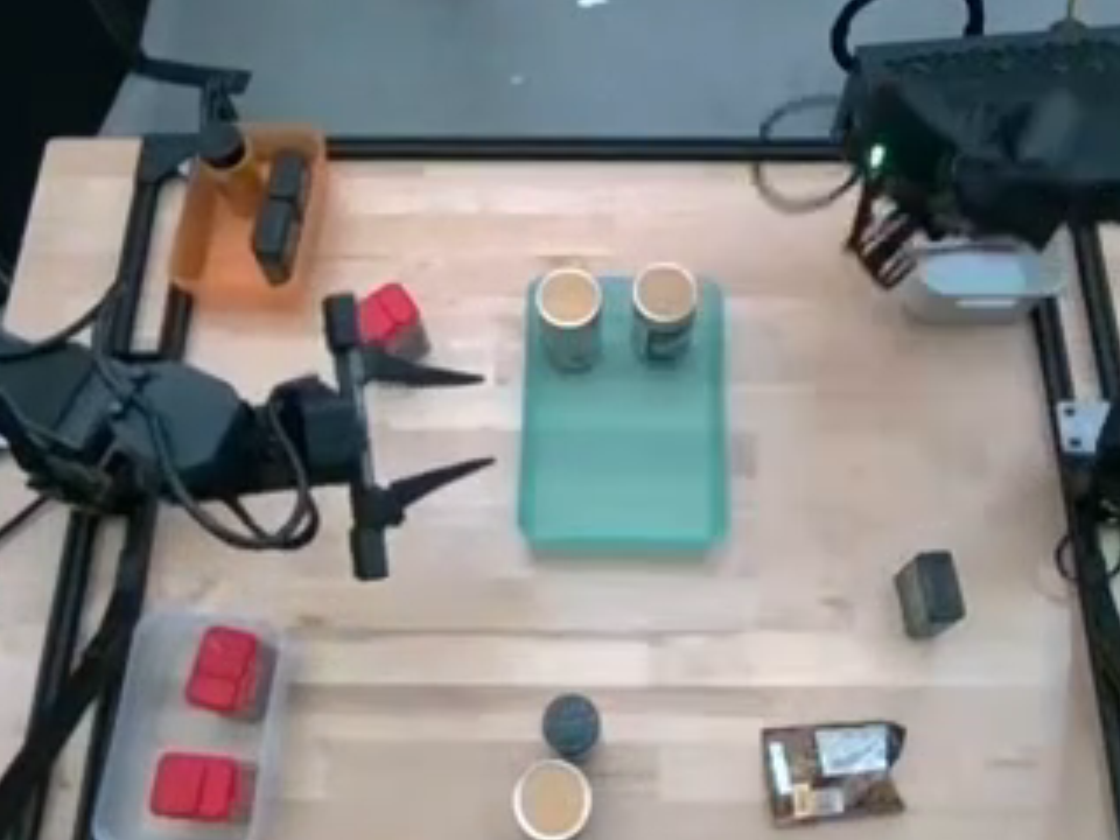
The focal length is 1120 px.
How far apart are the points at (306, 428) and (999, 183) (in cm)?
44.8
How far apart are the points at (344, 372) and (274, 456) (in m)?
0.070
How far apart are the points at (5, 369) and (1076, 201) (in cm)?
66.7
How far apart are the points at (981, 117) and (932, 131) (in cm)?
3.4
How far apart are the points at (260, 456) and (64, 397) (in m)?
0.125
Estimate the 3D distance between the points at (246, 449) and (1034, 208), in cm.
50.9
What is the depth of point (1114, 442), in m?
0.901
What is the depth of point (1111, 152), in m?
0.686
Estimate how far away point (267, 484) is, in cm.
68.2
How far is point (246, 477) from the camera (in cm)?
68.5
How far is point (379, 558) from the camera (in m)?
0.686
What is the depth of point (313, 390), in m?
0.643
